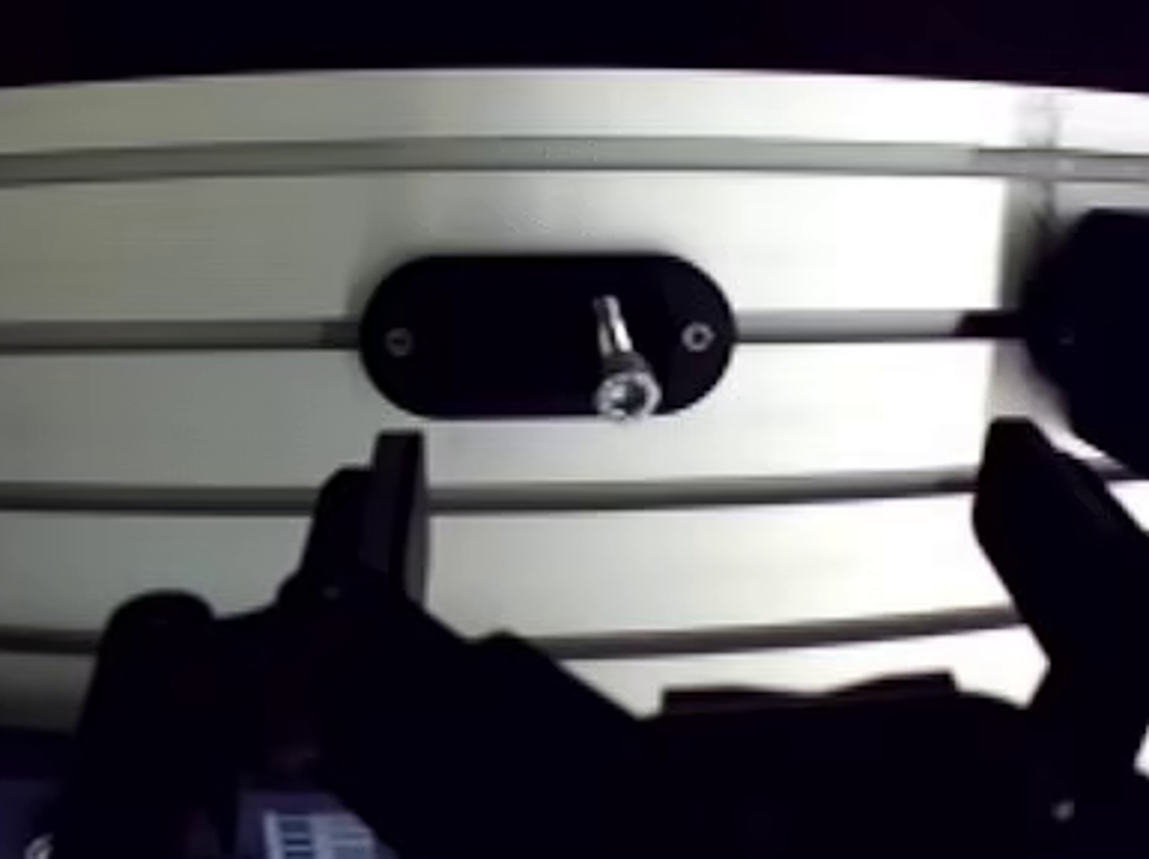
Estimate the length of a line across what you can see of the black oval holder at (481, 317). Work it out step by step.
Physical span ≈ 10.5 cm
Edges: (359, 337), (735, 337)
Apparent span = 735 − 359 = 376 px
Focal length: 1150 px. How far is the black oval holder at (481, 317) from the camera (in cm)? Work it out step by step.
Distance from the camera = focal length × physical span / apparent span = 1150 × 10.5 / 376 = 32.1 cm
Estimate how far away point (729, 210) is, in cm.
32.2
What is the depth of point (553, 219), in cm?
32.0
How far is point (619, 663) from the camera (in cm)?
34.9
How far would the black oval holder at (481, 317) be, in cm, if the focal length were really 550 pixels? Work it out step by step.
Distance from the camera = focal length × physical span / apparent span = 550 × 10.5 / 376 = 15.4 cm
